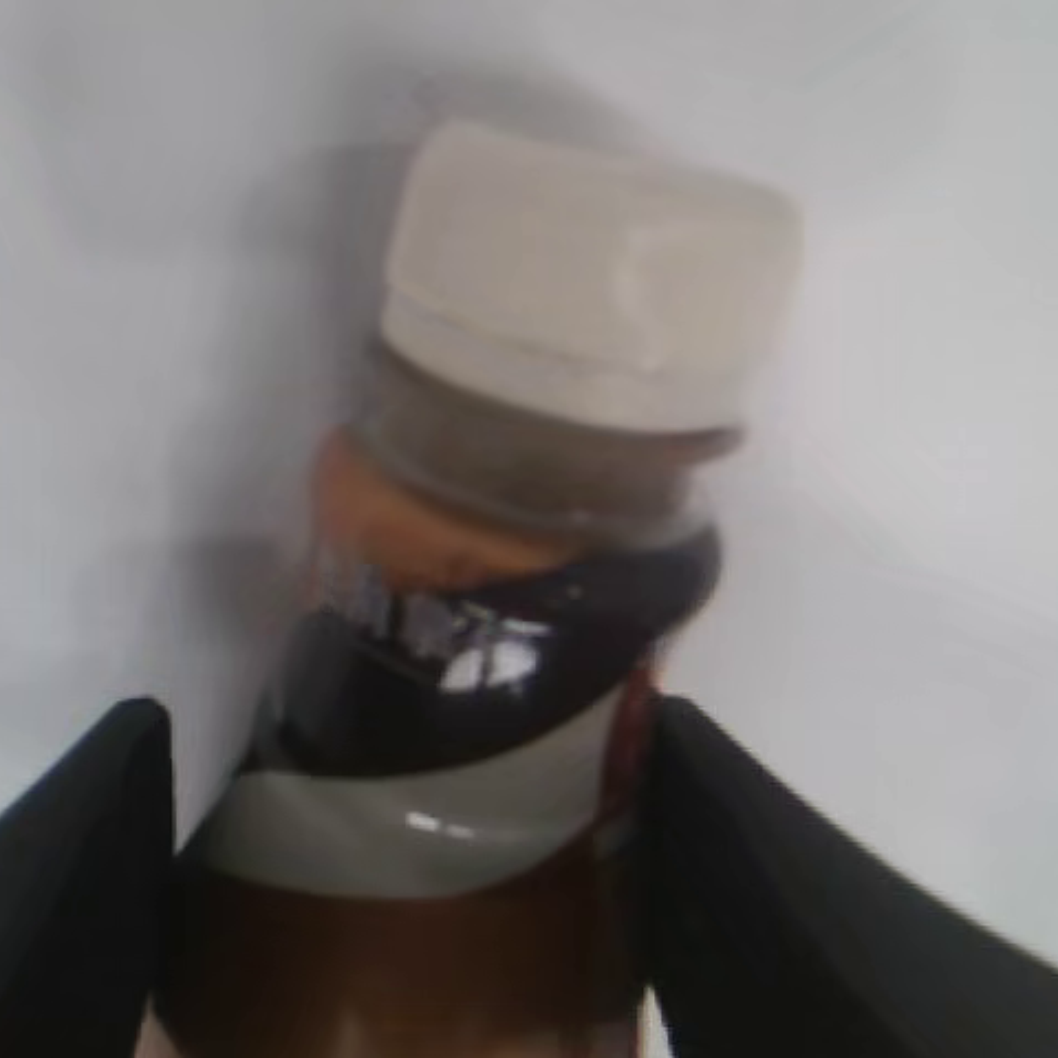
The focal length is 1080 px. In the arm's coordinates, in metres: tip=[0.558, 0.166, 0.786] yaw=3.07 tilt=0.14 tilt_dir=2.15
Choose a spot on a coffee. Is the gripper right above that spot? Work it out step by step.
Coffee: pixel (492, 640)
Spot straight below the gripper: (404, 778)
Error right in the image ≈ 0.005 m
Error up in the image ≈ 0.031 m
Image right, in the arm's axes = (cos(yaw), sin(yaw)) = (cos(3.07), sin(3.07)) = (-0.997, 0.072)
Image up, in the arm's axes = (-sin(yaw), cos(yaw)) = (-0.072, -0.997)
Move = error right · image right + error up · image up = 0.005 · (-0.997, 0.072) + 0.031 · (-0.072, -0.997) = (-0.007, -0.031) m
Goal = tip + move = (0.558, 0.166) + (-0.007, -0.031) = (0.551, 0.135) m
Length of the move = √((-0.007)² + (-0.031)²) = 0.032 m
Lined up (within 0.02 m)? 0.032 ≥ 0.02, so no
